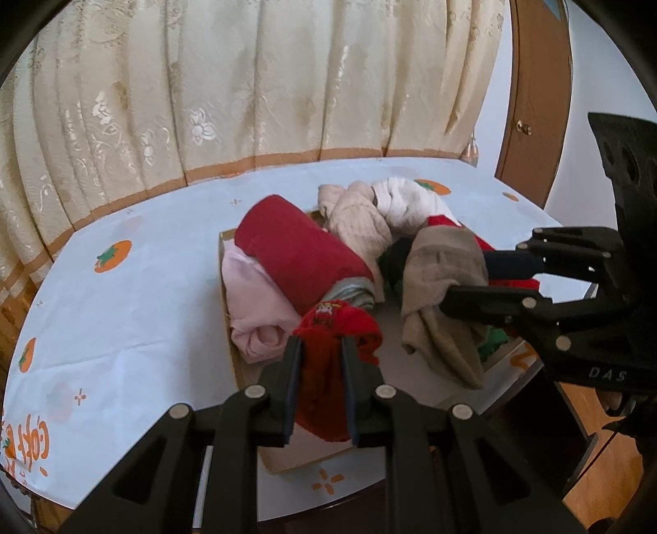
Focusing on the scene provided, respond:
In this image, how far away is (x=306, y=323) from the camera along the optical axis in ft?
0.42

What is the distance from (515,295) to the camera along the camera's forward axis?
0.293 feet

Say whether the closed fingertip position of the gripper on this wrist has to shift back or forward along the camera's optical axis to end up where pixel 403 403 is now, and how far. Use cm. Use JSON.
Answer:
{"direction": "back", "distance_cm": 6.0}

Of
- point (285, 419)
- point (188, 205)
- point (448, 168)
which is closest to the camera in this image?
point (285, 419)

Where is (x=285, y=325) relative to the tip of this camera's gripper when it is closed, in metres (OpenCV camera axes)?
(-0.026, -0.002, 0.048)

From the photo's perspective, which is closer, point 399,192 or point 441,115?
point 399,192

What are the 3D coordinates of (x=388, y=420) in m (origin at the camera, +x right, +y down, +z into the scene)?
(0.021, 0.044, 0.068)

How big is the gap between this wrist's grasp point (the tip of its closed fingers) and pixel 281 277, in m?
0.08

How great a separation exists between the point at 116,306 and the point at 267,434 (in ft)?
0.93

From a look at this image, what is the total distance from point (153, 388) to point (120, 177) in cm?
48.0

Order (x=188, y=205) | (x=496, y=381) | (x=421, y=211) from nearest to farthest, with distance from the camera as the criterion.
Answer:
1. (x=496, y=381)
2. (x=421, y=211)
3. (x=188, y=205)

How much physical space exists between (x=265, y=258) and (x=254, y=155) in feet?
1.31

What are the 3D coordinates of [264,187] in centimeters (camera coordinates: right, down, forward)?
(-10.7, -17.4, 44.1)

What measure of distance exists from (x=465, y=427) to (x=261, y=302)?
160 mm

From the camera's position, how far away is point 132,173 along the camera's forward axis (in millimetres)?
389

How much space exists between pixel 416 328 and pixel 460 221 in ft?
1.09

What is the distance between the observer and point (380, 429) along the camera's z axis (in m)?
0.07

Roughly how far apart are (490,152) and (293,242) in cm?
102.2

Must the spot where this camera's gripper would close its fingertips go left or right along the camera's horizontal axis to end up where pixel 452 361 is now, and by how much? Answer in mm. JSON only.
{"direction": "right", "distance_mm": 60}

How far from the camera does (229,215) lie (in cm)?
36.9

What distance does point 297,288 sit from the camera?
0.19 meters

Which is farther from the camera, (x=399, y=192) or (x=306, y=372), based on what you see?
(x=399, y=192)

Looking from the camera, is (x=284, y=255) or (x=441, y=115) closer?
(x=284, y=255)

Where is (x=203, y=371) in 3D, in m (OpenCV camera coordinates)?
(-0.098, 0.075, 0.182)

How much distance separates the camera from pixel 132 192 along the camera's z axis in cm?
41.9

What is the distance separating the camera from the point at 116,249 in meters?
0.31

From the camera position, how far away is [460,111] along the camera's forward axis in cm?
52.6
